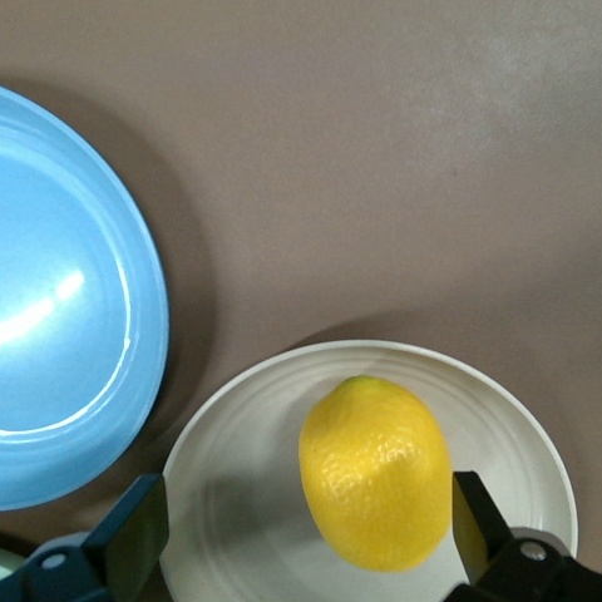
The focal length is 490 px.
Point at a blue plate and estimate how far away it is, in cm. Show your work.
Location: (54, 319)
Edges: (53, 117), (53, 498)
Span in pixels = 498 - 117 = 381 px
Actual span ≈ 17.4 cm
Depth = focal length × actual span / span in pixels = 490 × 17.4 / 381 = 22.4 cm
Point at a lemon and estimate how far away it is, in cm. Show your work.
Location: (374, 460)
Edges: (375, 378), (375, 570)
Span in pixels = 570 - 378 = 192 px
Actual span ≈ 7.8 cm
Depth = focal length × actual span / span in pixels = 490 × 7.8 / 192 = 19.9 cm
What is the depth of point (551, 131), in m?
0.211
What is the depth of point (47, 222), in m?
0.225
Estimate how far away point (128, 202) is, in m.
0.204
